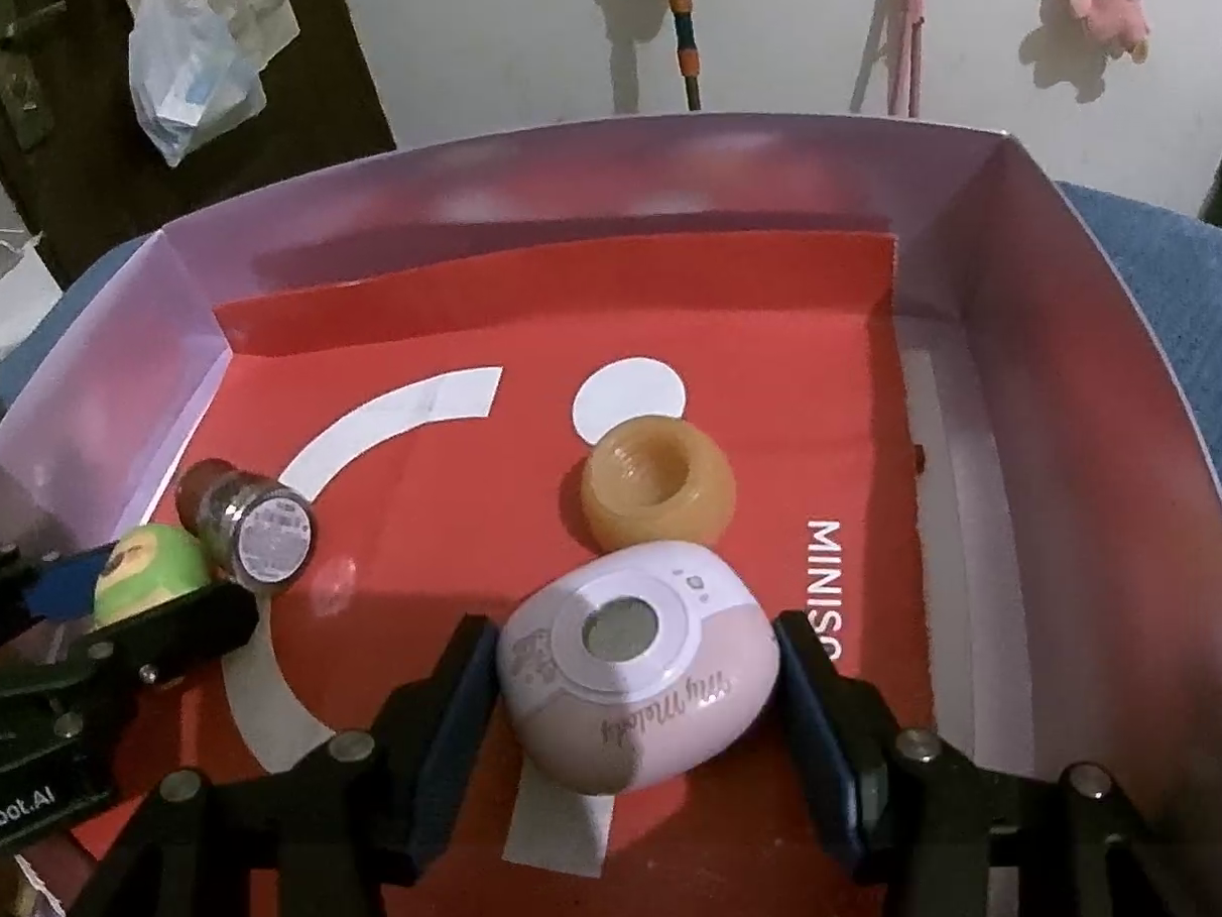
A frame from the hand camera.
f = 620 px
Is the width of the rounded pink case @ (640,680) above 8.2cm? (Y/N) N
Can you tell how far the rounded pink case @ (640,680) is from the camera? Close to 10cm.
